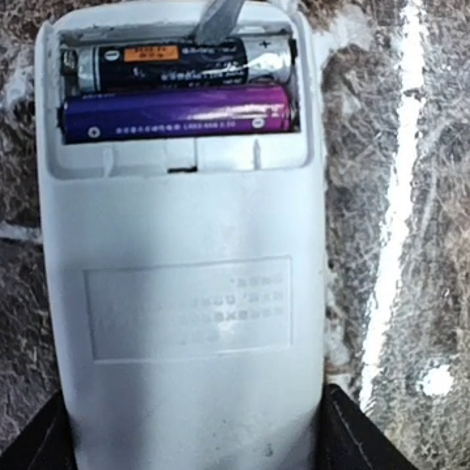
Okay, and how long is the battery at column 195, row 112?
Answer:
42 millimeters
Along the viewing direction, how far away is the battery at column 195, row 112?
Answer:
80 millimeters
